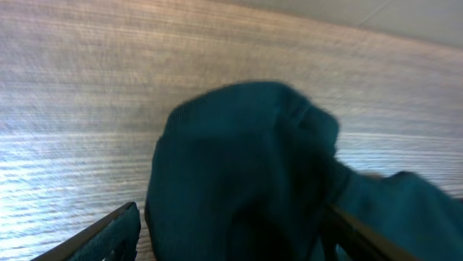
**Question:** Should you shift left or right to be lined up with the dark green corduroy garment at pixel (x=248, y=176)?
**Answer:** right

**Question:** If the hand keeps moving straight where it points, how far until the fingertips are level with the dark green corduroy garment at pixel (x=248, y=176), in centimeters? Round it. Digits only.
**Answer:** 4

